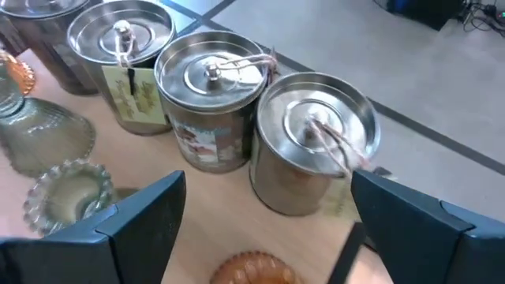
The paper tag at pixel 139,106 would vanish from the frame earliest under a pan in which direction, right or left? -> Right.
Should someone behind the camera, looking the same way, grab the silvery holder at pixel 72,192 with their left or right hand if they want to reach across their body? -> Right.
